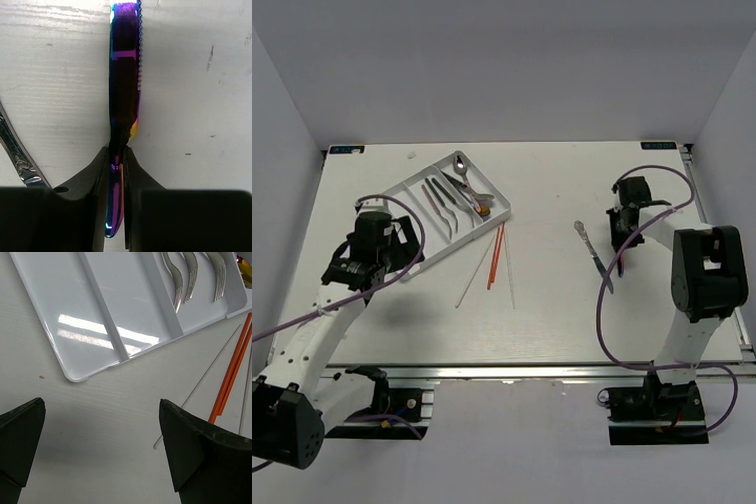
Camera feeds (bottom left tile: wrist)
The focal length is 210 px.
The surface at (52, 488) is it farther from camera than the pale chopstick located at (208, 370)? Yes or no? no
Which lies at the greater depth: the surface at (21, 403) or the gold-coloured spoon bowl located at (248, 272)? the gold-coloured spoon bowl located at (248, 272)
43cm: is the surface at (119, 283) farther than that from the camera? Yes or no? no
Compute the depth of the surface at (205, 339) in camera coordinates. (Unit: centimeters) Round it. 32cm
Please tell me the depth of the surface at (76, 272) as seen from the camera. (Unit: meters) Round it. 0.27m
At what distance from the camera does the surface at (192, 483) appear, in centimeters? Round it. 9cm
